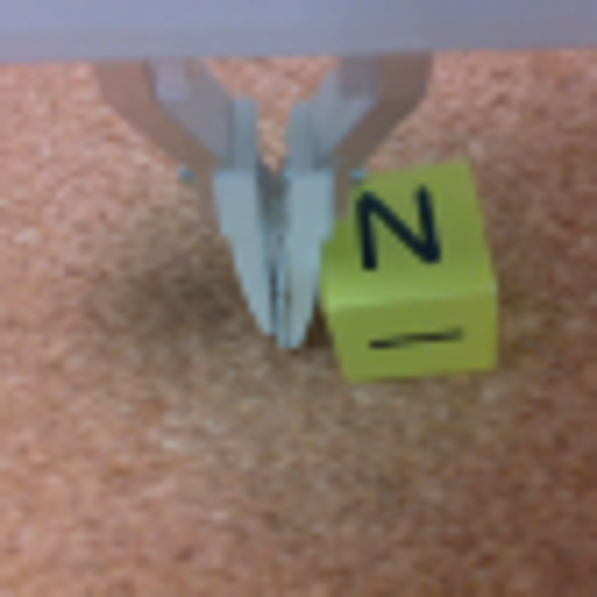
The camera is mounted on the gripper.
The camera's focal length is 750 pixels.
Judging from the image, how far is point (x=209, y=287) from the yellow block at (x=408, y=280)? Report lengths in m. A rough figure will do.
about 0.06 metres
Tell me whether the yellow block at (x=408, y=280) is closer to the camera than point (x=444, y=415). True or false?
false
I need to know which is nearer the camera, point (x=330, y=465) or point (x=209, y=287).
point (x=330, y=465)
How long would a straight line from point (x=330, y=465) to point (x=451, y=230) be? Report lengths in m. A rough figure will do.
about 0.09 metres
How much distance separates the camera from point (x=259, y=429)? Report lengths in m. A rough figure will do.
about 0.18 metres
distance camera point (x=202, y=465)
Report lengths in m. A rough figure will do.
about 0.17 metres
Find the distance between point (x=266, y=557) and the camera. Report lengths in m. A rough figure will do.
about 0.16 metres
